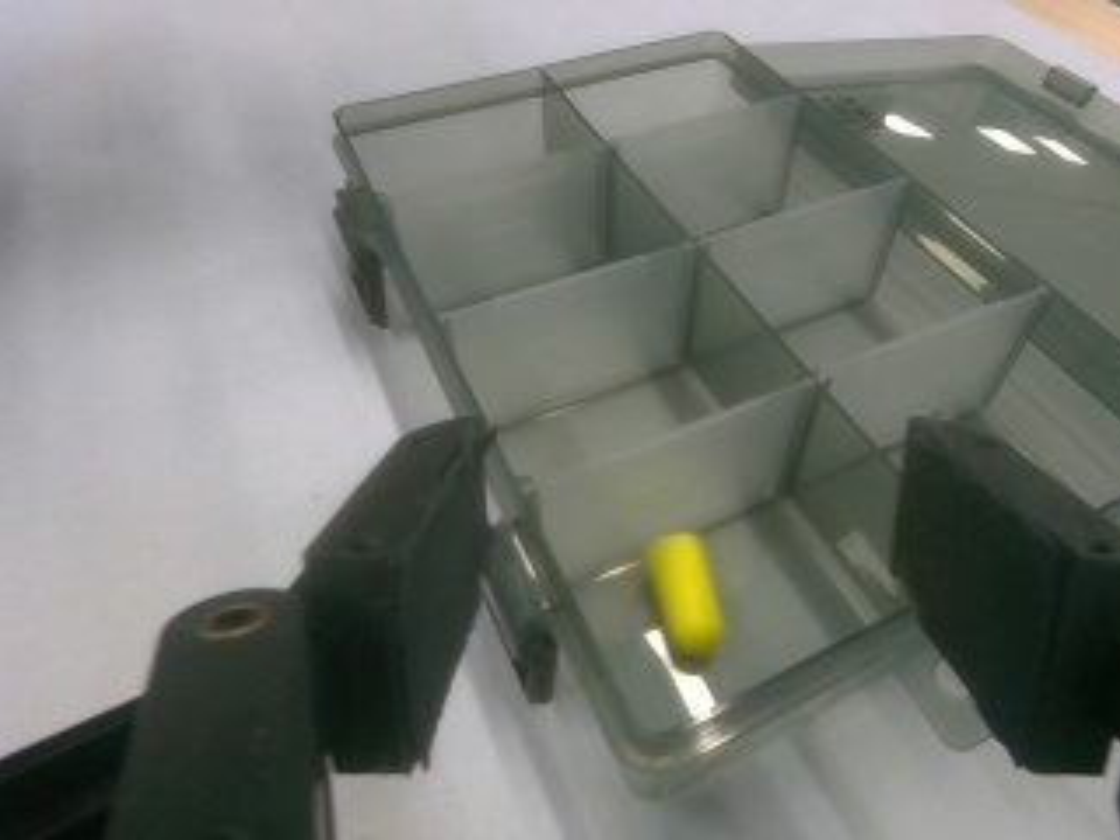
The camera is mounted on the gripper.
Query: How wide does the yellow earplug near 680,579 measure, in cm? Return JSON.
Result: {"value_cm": 1.2}
